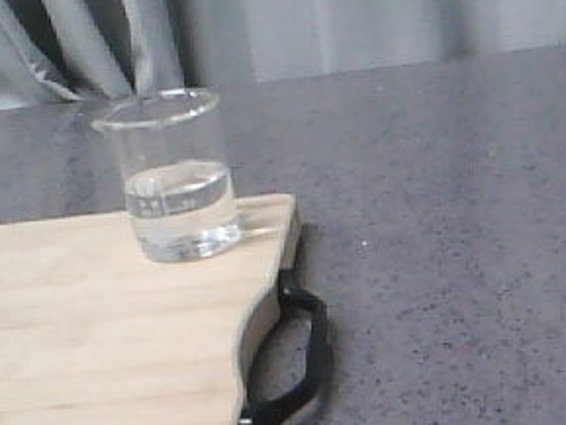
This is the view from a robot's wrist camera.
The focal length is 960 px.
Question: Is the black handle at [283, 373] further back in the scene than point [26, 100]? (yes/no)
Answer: no

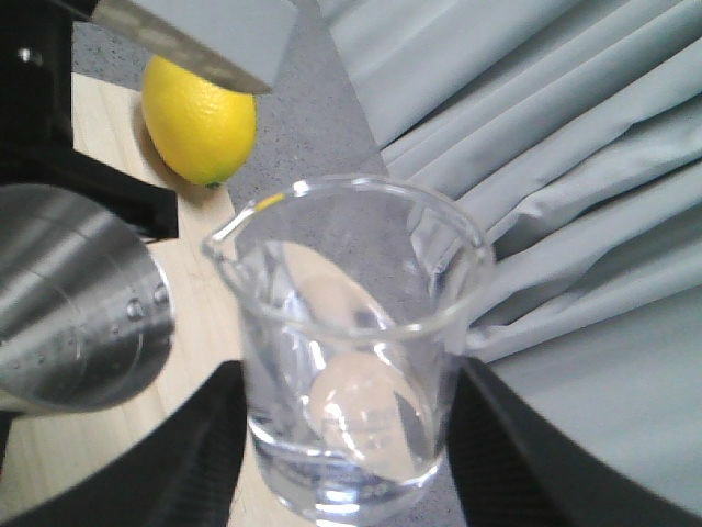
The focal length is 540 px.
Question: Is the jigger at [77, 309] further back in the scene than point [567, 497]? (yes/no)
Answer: yes

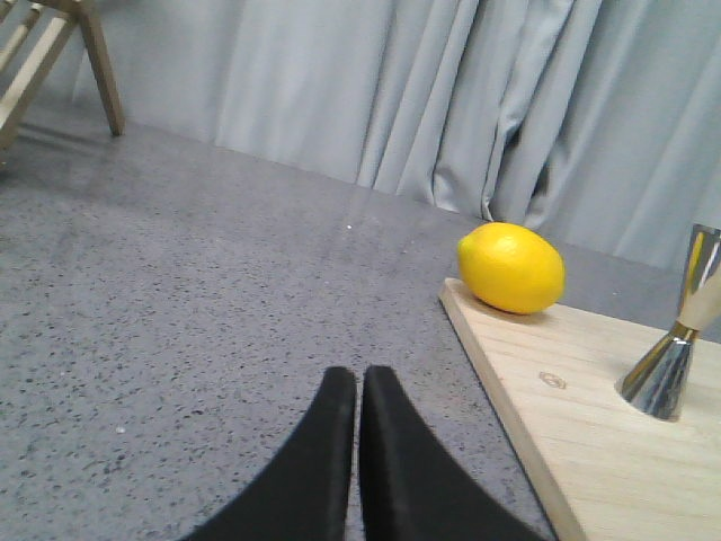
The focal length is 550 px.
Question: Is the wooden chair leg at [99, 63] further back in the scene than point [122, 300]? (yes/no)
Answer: yes

